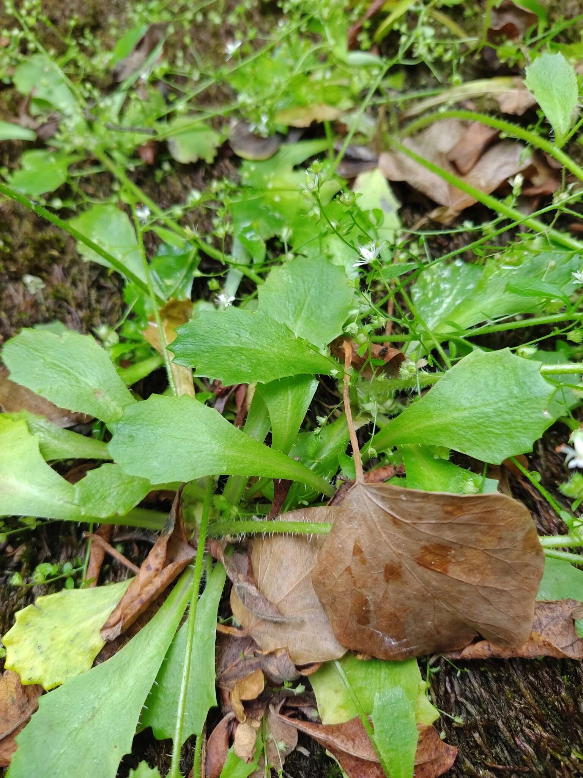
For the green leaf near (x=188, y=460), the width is 2.1 centimetres.
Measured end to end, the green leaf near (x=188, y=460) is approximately 6.1 centimetres.
